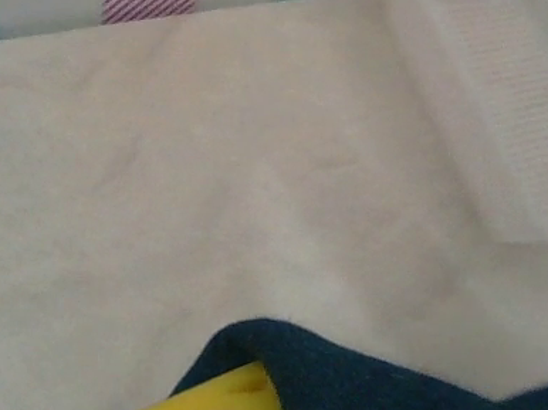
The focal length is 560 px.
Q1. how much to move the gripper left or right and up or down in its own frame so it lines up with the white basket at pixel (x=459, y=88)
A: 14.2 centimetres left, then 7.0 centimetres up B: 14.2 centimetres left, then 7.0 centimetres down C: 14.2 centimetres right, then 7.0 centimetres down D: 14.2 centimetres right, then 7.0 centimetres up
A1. C: 14.2 centimetres right, then 7.0 centimetres down

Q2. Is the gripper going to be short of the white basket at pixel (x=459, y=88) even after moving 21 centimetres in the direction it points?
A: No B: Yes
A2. B: Yes

